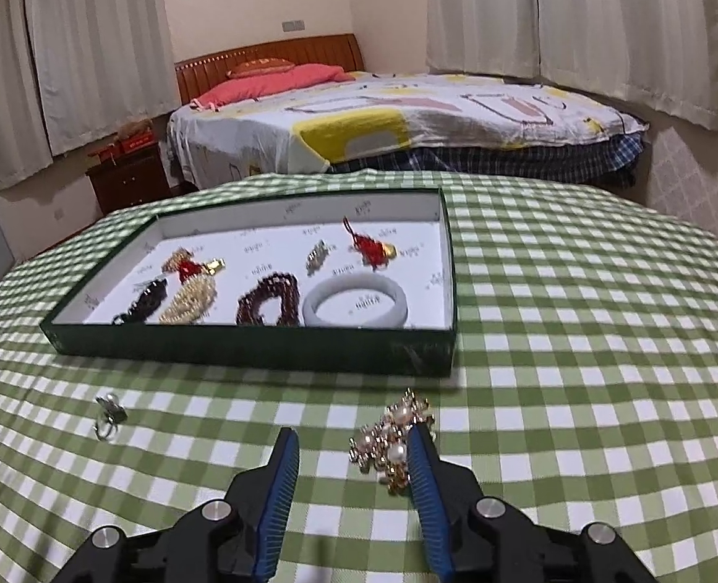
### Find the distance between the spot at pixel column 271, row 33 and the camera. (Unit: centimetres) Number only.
224

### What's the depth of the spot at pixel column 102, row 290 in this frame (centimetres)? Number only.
32

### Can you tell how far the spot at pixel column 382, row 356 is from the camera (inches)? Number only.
8

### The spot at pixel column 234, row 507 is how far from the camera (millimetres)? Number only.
68

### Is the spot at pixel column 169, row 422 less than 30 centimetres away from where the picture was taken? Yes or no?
yes

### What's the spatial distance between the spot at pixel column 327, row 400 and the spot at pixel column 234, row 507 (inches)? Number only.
5

